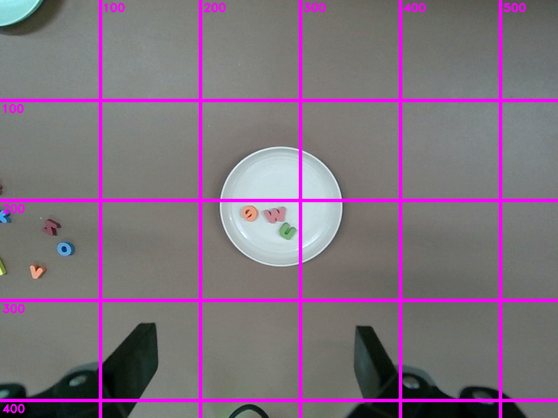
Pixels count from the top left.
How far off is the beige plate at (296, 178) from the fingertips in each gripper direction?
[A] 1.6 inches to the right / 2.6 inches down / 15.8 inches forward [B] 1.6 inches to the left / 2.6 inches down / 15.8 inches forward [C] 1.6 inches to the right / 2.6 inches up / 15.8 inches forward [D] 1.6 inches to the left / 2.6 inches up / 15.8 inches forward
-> C
